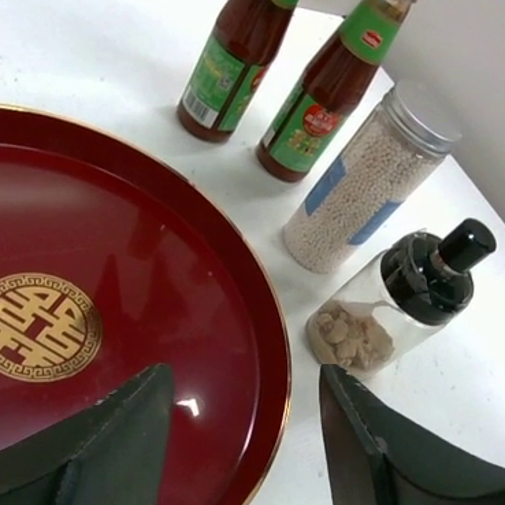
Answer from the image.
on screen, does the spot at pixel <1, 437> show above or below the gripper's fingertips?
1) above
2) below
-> 2) below
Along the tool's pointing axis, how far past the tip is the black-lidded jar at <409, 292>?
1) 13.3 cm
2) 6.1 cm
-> 1) 13.3 cm
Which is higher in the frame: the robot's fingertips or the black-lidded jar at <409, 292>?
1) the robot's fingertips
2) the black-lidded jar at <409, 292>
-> 2) the black-lidded jar at <409, 292>
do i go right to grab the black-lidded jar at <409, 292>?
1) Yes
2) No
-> 1) Yes
